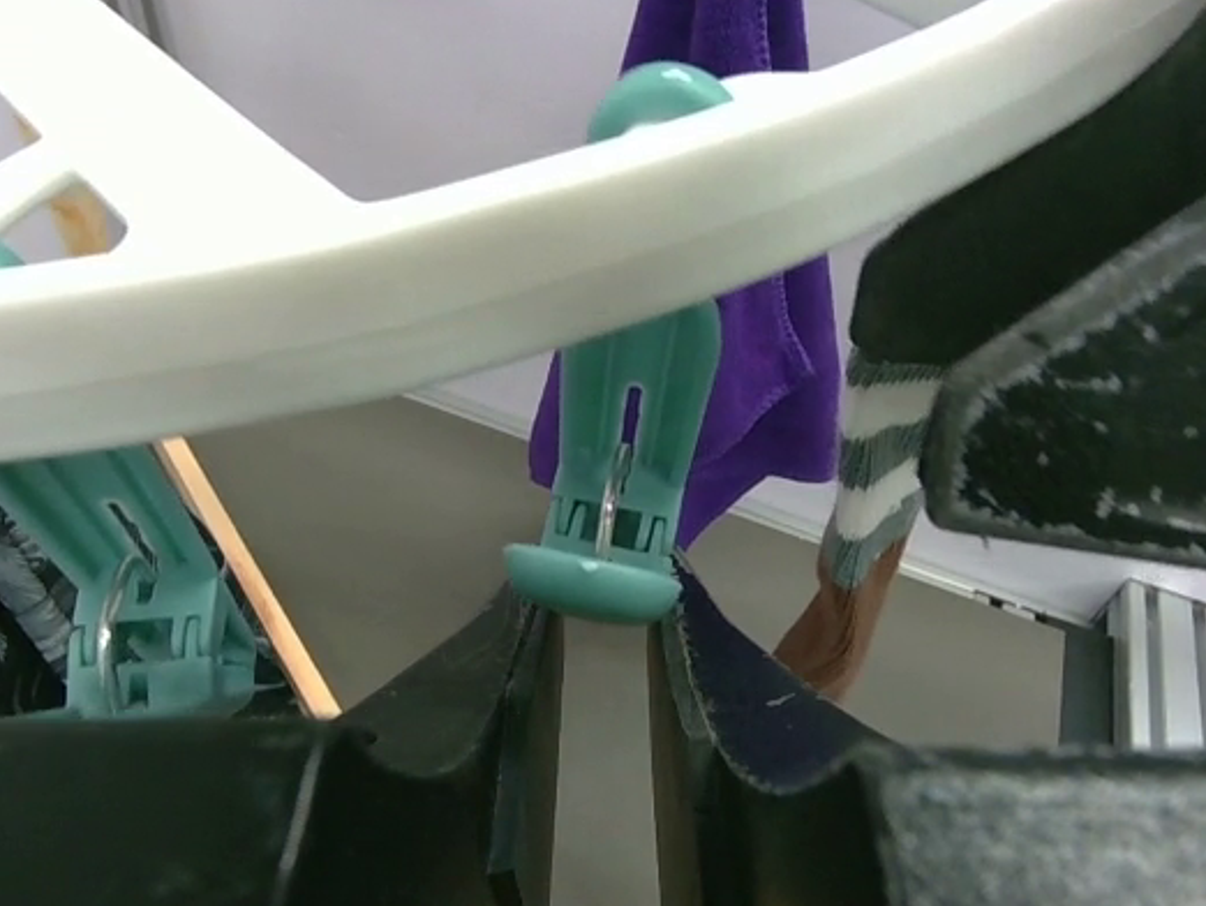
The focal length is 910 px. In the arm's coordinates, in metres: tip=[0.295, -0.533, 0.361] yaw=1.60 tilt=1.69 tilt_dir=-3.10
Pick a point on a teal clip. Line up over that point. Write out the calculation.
Teal clip: at (592, 574)
Going straight down, the gripper lands: below the image
Gap right in the image ≈ -0.004 m
Gap up in the image ≈ -0.029 m, after correcting for the viewing angle (in raw pixels, the point is above the landing spot)
Image right, in the arm's axes = (cos(yaw), sin(yaw)) = (cos(1.60), sin(1.60)) = (-0.029, 1.000)
Image up, in the arm's axes = (-sin(yaw), cos(yaw)) = (-1.000, -0.029)
Move = gap right · image right + gap up · image up = -0.004 · (-0.029, 1.000) + (-0.029) · (-1.000, -0.029) = (0.029, -0.003) m
Target = tip + move = (0.295, -0.533) + (0.029, -0.003) = (0.324, -0.536) m
Length of the move = √(0.029² + (-0.003)²) = 0.029 m
Already lined up (within 0.02 m)? 0.029 ≥ 0.02, so no
